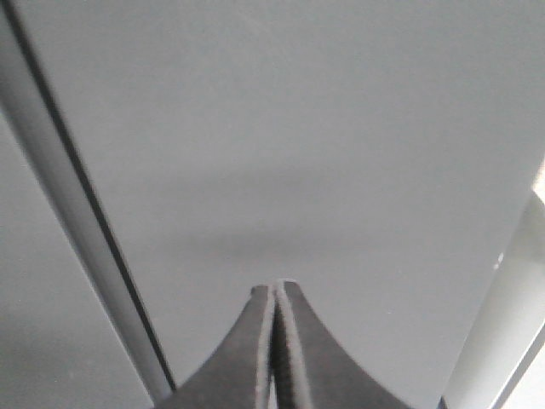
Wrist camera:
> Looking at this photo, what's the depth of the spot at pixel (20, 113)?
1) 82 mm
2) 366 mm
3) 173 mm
3)
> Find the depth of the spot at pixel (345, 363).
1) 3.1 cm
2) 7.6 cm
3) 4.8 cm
2)
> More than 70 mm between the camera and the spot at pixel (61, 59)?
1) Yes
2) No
1)
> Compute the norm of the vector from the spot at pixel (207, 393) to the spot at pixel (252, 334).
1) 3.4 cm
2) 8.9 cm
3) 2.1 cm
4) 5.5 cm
3)
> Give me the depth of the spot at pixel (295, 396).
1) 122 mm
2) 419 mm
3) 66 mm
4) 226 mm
3)
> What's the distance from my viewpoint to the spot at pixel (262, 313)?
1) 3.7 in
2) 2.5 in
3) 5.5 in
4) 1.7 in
1)
